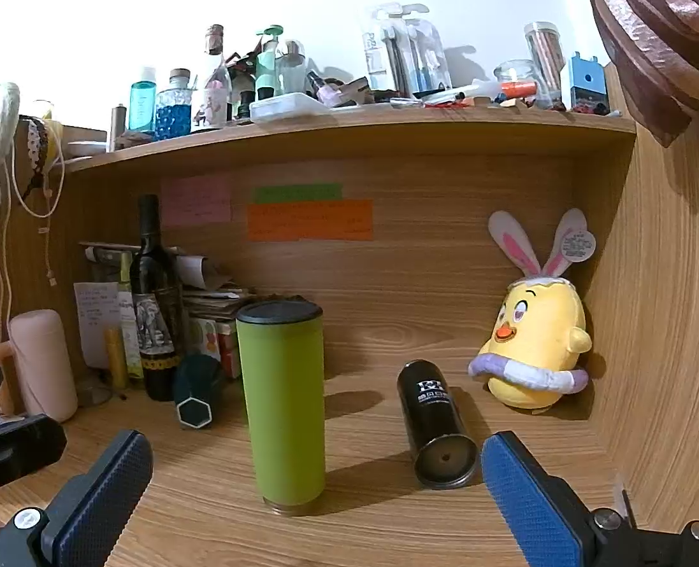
The range from the camera to the yellow plush chick @ (533, 342) is 43 cm.
The distance from the camera to the black can @ (434, 425) is 34 cm.
For point (283, 308) versus point (411, 76), closer to the camera is point (283, 308).
In terms of distance to the camera, between point (518, 336) and point (459, 489) the larger belongs to point (518, 336).
